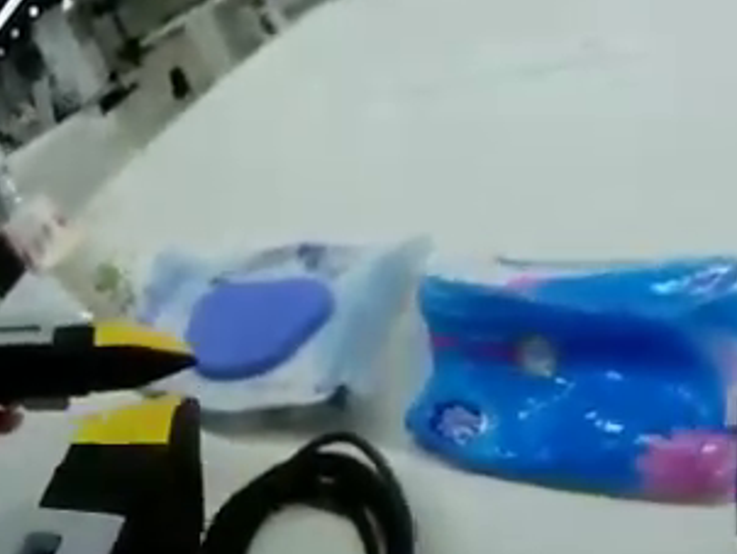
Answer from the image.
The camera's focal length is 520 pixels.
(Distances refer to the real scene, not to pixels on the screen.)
**how far between the point at (457,406) and the point at (408,506)**
Straight line: 0.046 m.

**Give the depth of the point at (391,81) relative to the camera.**
0.522 m.

**Quick one: depth of the point at (250,159)?**
It's about 0.529 m away.

**How far is the point at (591,176) from me, looking through this camera?**
Looks like 0.272 m.

**Is the point at (665,350) out past 0.35 m from the camera? Yes or no?**
no

**Find the distance between the point at (691,525) and the camera.**
It's about 0.130 m away.

**Work out how far the point at (457,406) is from the camera's viewpoint.**
0.203 m.

